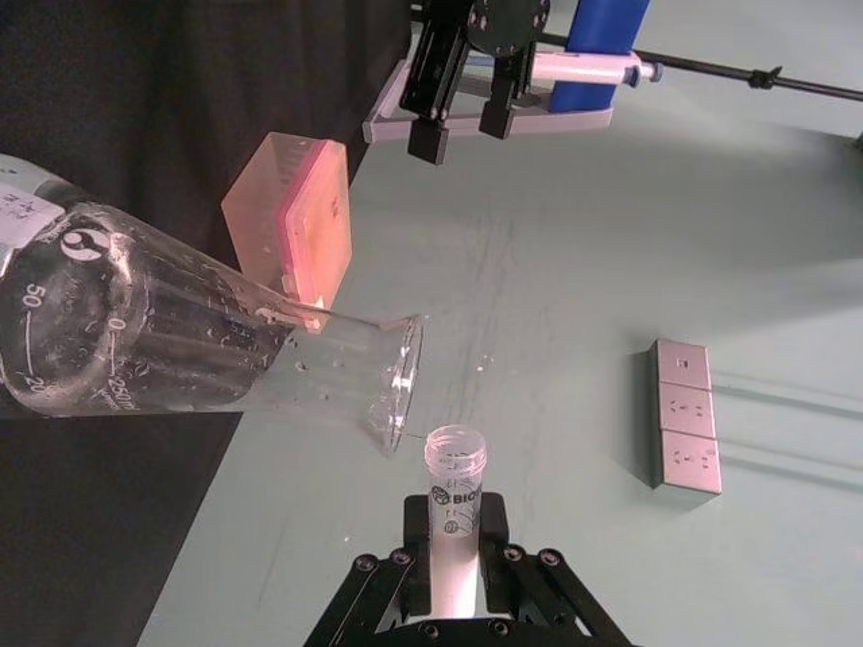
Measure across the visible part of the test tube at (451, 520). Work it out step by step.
Real size ≈ 1.4 cm
Edges: (429, 520), (479, 520)
Size in pixels = 479 - 429 = 50 px
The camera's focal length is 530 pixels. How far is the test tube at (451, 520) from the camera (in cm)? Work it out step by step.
Depth = focal length * real size / size in pixels = 530 * 1.4 / 50 = 14.8 cm
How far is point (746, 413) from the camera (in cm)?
85.6
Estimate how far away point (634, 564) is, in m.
0.715
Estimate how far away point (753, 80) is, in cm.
101.0
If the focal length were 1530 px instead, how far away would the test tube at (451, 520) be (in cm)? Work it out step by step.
Depth = focal length * real size / size in pixels = 1530 * 1.4 / 50 = 42.8 cm
